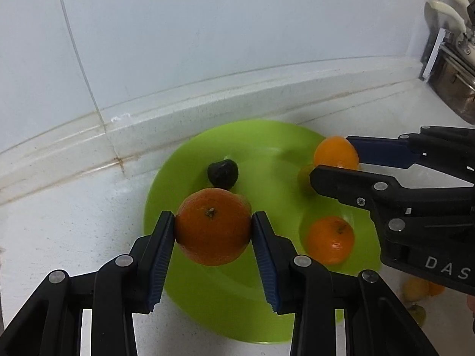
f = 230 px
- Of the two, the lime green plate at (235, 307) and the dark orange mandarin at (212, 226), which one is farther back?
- the lime green plate
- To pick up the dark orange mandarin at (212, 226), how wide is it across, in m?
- 0.035 metres
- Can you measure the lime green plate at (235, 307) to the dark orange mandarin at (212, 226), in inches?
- 3.4 inches
